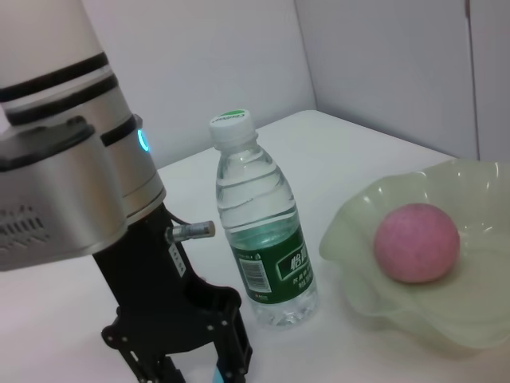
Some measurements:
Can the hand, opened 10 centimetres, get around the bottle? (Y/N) Y.
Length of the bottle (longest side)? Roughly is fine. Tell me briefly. Best guess, 18 centimetres.
